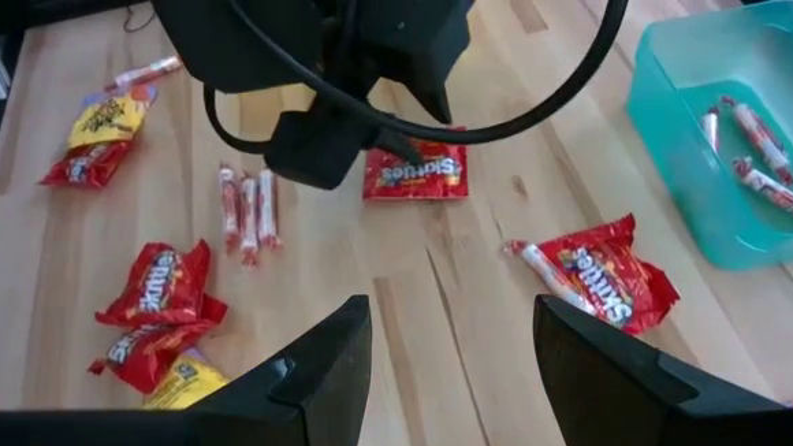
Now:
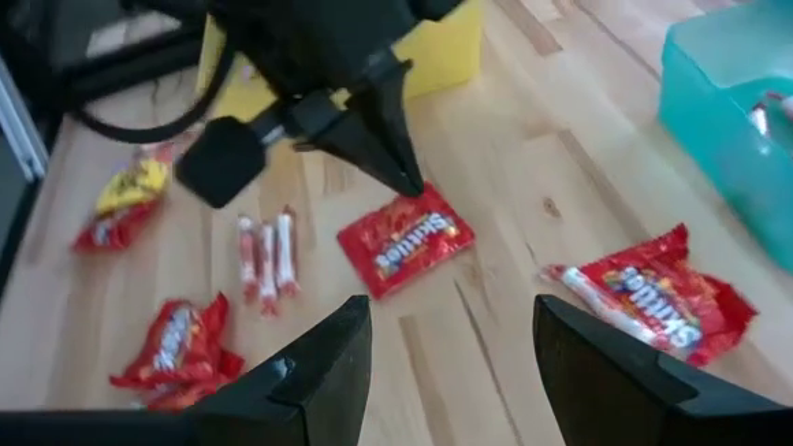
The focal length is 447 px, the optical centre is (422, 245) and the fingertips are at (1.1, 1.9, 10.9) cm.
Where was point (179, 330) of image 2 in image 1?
[163, 274]
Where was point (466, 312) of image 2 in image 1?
[436, 279]
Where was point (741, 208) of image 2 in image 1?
[683, 203]
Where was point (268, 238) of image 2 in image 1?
[250, 192]
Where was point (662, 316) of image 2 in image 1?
[603, 294]
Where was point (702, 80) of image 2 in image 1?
[665, 80]
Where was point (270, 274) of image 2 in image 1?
[251, 227]
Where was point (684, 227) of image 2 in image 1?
[632, 217]
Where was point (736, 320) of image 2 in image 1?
[662, 302]
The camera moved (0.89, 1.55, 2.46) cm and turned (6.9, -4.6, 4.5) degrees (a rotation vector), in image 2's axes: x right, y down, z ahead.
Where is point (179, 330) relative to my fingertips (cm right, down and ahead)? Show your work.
Match in image 1: (163, 274)
Lens distortion: small
With the camera's turn undone = (163, 274) rotated by (-6.9, 4.6, -4.5) degrees = (210, 345)
Disparity in x = 210 - 179 = 31 px
Pixels from centre = 210 - 422 = -212 px
Depth = (focal length * move right - pixels from centre * move ahead) / disparity = (447 * 0.89 - (-212) * 2.46) / 31 = (397.83 - (-521.52)) / 31 = 919.35 / 31 = 29.7 cm
Right of the camera ~ -16.3 cm
Down from the camera ~ 5.7 cm
From the fingertips = (right, down, depth) - fingertips = (-16.3, 5.7, 29.7) - (1.1, 1.9, 10.9) = (-17.4, 3.8, 18.8) cm
Between the fingers? no
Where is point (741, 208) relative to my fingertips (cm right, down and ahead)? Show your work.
Match in image 1: (683, 203)
Lens distortion: small
With the camera's turn undone = (683, 203) rotated by (-6.9, 4.6, -4.5) degrees = (729, 233)
Disparity in y = 233 - 208 = 25 px
Pixels from centre = 233 - 245 = -12 px
Depth = (focal length * move down - pixels from centre * move ahead) / disparity = (447 * 1.55 - (-12) * 2.46) / 25 = (692.85 - (-29.52)) / 25 = 722.37 / 25 = 28.9 cm
Right of the camera ~ 20.9 cm
Down from the camera ~ -2.4 cm
From the fingertips = (right, down, depth) - fingertips = (20.9, -2.4, 28.9) - (1.1, 1.9, 10.9) = (19.8, -4.3, 18.0) cm
Between the fingers? no
